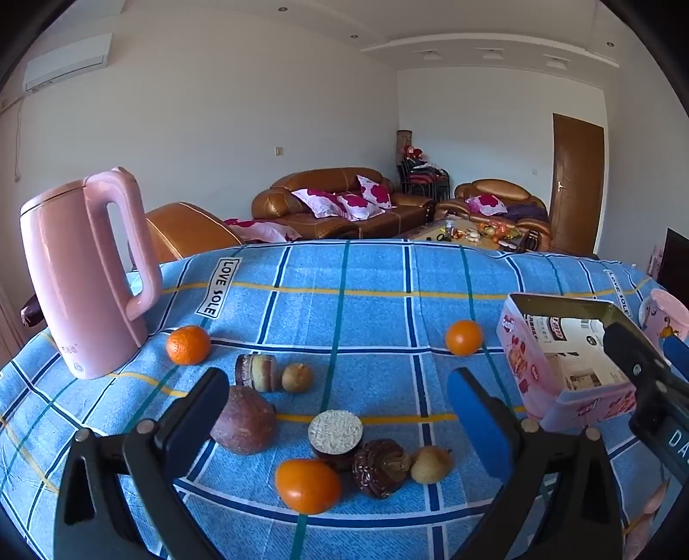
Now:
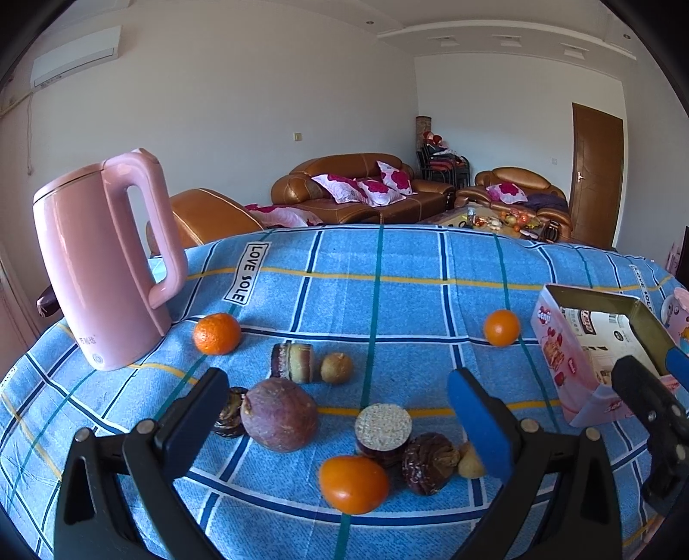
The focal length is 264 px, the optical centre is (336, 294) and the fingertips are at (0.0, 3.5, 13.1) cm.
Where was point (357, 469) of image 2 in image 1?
[310, 471]
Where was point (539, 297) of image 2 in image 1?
[503, 306]
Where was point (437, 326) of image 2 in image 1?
[399, 337]
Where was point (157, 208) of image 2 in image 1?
[134, 225]
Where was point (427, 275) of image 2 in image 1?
[391, 287]
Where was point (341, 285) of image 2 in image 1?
[306, 299]
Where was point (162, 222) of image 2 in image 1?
[138, 239]
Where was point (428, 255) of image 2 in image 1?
[392, 268]
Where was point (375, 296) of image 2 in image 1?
[338, 309]
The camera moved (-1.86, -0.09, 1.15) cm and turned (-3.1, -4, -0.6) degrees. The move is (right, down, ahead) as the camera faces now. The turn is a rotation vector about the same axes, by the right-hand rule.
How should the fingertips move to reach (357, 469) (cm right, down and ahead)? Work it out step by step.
In image 1: (310, 471)
Lens distortion: too large to triangulate
Depth by eye ≈ 11.5 cm
Right of the camera ≈ 1.1 cm
Down from the camera ≈ 9.1 cm
Offset = (right, down, depth) - fingertips = (1.1, 9.1, 11.5) - (0.0, 3.5, 13.1) = (1.1, 5.6, -1.6) cm
Would the fingertips close on that exact spot? no
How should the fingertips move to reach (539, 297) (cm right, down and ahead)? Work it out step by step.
In image 1: (503, 306)
Lens distortion: too large to triangulate
Depth by eye ≈ 22.0 cm
Right of the camera ≈ 21.6 cm
Down from the camera ≈ 0.3 cm
Offset = (right, down, depth) - fingertips = (21.6, 0.3, 22.0) - (0.0, 3.5, 13.1) = (21.6, -3.2, 8.9) cm
Would the fingertips close on that exact spot? no
